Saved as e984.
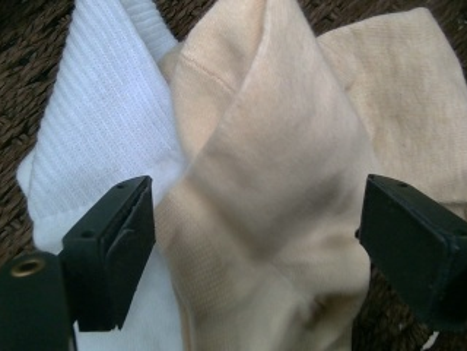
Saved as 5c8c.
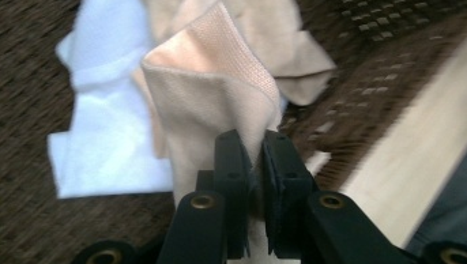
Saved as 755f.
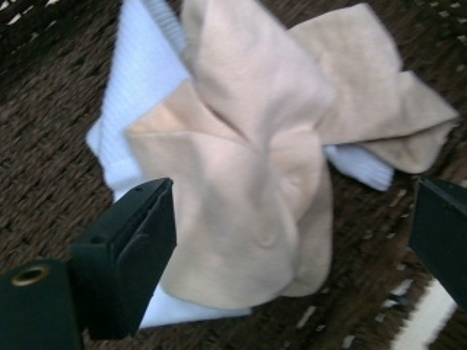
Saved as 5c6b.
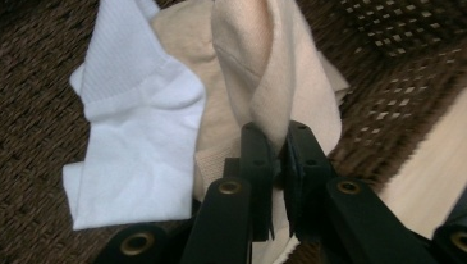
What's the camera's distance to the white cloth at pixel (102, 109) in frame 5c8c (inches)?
8.5
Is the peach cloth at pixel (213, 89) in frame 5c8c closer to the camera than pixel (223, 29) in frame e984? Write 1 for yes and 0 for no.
0
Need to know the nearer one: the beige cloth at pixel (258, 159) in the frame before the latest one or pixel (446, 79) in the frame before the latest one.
beige cloth at pixel (258, 159) in the frame before the latest one
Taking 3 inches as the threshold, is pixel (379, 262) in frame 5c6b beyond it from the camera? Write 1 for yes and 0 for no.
0
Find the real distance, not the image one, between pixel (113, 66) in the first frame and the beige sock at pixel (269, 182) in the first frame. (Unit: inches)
2.8
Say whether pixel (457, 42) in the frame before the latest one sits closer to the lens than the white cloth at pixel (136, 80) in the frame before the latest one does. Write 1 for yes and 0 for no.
0
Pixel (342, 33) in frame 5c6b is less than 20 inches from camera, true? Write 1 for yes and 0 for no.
1
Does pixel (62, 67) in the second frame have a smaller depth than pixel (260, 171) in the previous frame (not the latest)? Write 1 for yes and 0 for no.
0
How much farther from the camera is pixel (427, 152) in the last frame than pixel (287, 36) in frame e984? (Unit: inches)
7.9
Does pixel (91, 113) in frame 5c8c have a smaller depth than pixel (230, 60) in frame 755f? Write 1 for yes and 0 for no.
0
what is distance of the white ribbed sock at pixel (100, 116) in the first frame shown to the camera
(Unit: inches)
4.5
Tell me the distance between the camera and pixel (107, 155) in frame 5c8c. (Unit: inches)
8.3
